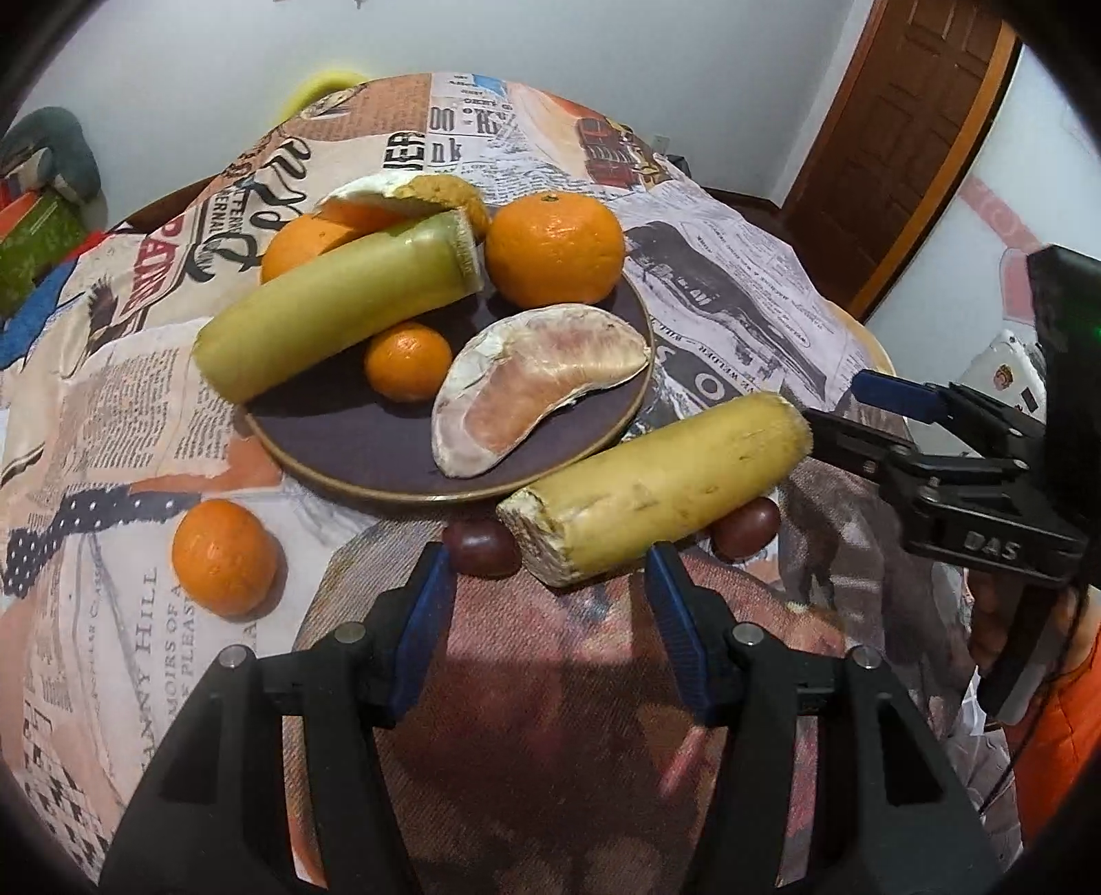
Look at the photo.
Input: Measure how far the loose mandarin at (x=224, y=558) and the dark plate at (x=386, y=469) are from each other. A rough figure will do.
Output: The distance is about 63 mm.
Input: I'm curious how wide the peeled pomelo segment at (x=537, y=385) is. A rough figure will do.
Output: About 42 mm across.
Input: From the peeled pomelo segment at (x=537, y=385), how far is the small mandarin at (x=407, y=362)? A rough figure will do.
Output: Roughly 49 mm in a straight line.
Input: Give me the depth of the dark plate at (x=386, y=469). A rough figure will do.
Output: Maybe 136 mm.
